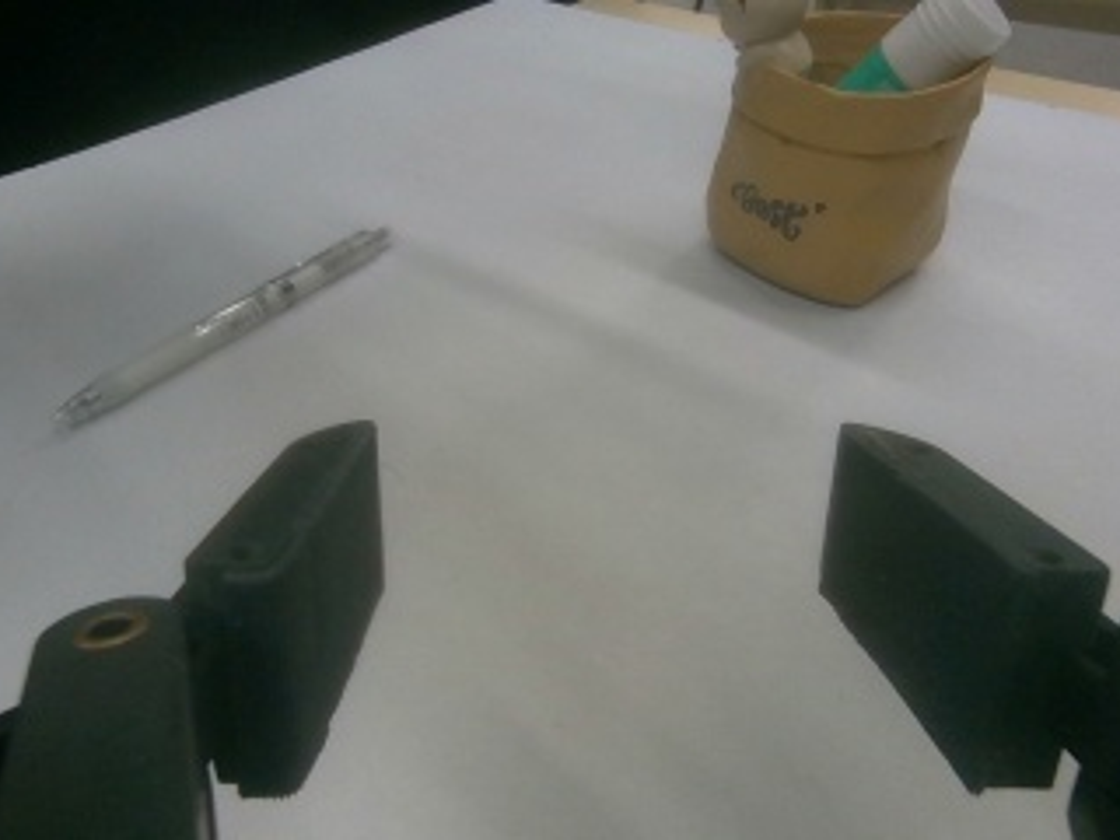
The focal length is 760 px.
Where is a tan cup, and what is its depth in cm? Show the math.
Pixel: (831, 180)
Edge pixels: (728, 119), (949, 185)
Apparent size = sqrt((949 - 728)^2 + (185 - 119)^2) = 231 px
Actual size: about 7.6 cm
Distance from the camera = focal length * actual size / apparent size = 760 * 7.6 / 231 = 25.0 cm
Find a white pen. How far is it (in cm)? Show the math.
Pixel: (358, 250)
Edge pixels: (58, 419), (387, 233)
Apparent size = sqrt((387 - 58)^2 + (419 - 233)^2) = 378 px
Actual size: about 14.5 cm
Distance from the camera = focal length * actual size / apparent size = 760 * 14.5 / 378 = 29.2 cm
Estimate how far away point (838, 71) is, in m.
0.28
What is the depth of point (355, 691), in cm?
18.2
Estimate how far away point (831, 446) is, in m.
0.23
